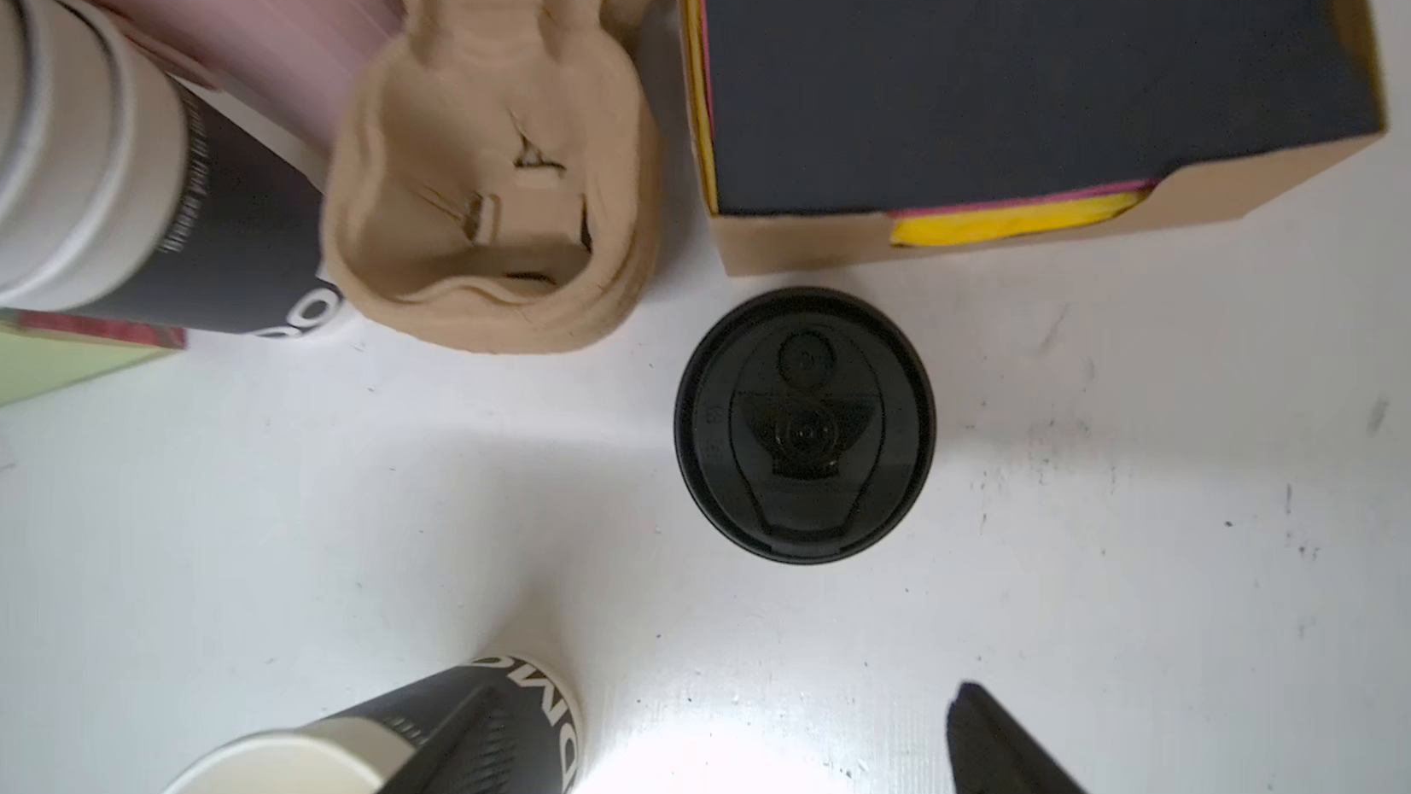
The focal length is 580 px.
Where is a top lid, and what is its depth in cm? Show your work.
Location: (804, 398)
Edge pixels: (676, 425), (935, 425)
Size in pixels = 935 - 676 = 259 px
Physical size ~ 8.5 cm
Distance = focal length * physical size / size in pixels = 580 * 8.5 / 259 = 19.0 cm
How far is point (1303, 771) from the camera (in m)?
0.203
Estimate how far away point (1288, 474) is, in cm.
21.5
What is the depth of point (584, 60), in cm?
19.0
